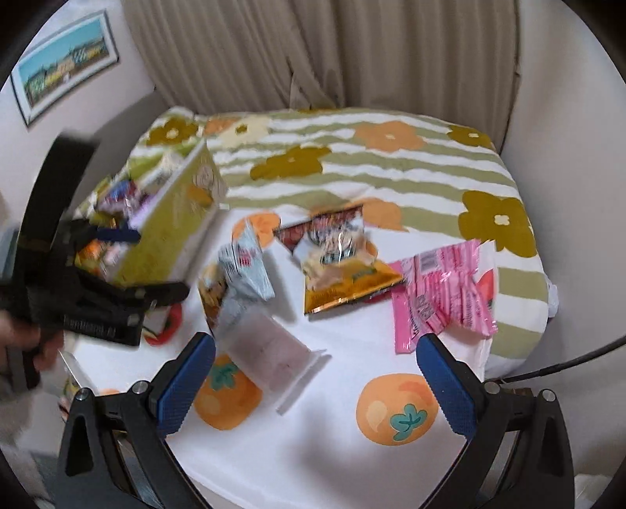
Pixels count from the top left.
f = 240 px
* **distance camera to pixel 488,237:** 48.4 cm
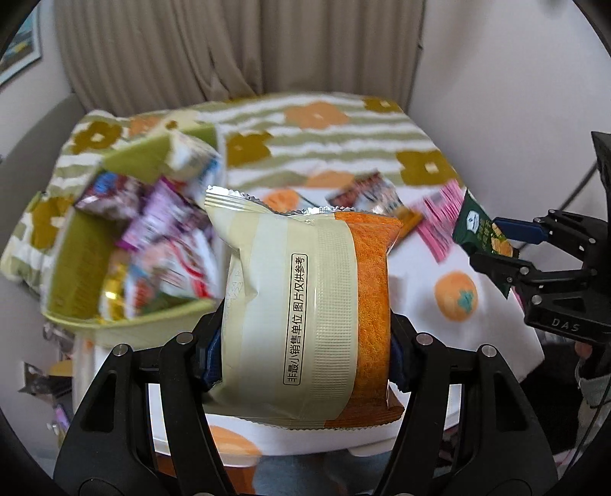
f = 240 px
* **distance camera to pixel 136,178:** 33.7 cm
